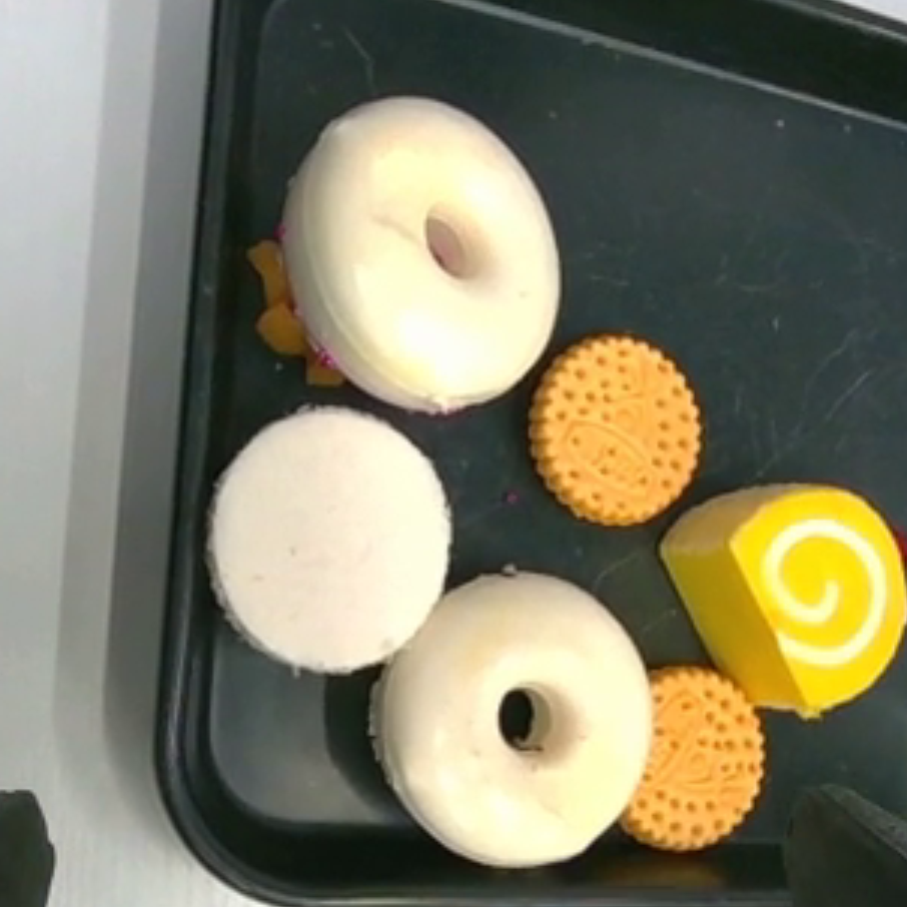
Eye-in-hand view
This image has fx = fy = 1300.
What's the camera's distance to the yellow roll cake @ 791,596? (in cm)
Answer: Roughly 32.5 cm.
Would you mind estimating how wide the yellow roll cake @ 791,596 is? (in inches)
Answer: Roughly 2.2 in.
